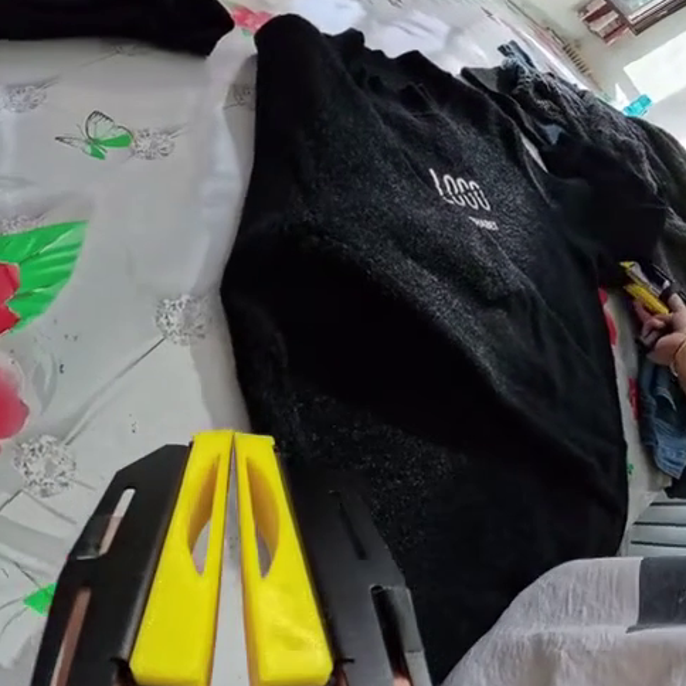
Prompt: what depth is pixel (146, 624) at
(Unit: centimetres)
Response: Roughly 5.2cm.

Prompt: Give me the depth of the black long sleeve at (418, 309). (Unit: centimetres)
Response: Roughly 29.6cm from the viewpoint.

